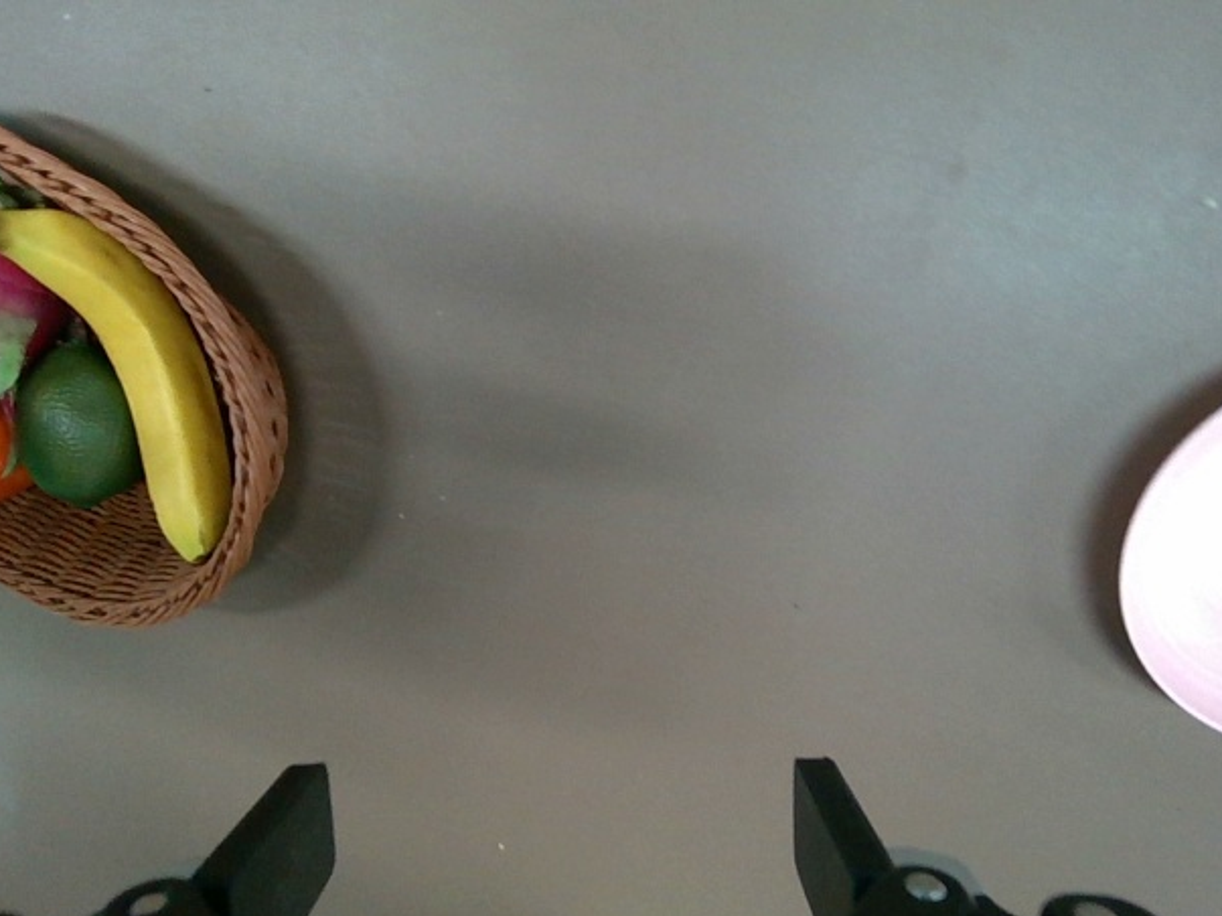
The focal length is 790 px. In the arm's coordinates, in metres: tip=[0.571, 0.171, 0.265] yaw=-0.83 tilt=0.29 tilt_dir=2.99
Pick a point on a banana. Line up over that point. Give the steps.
Banana: at (57, 248)
Spot straight below the gripper: (703, 455)
Gap right in the image ~ -0.301 m
Gap up in the image ~ 0.110 m
Image right, in the arm's axes = (cos(yaw), sin(yaw)) = (cos(-0.83), sin(-0.83)) = (0.675, -0.738)
Image up, in the arm's axes = (-sin(yaw), cos(yaw)) = (0.738, 0.675)
Move = gap right * image right + gap up * image up = -0.301 * (0.675, -0.738) + 0.110 * (0.738, 0.675) = (-0.122, 0.296) m
Target = tip + move = (0.571, 0.171) + (-0.122, 0.296) = (0.449, 0.467) m
Length of the move = sqrt((-0.122)**2 + 0.296**2) = 0.320 m
Already lined up (within 0.02 m)? 0.320 >= 0.02, so no
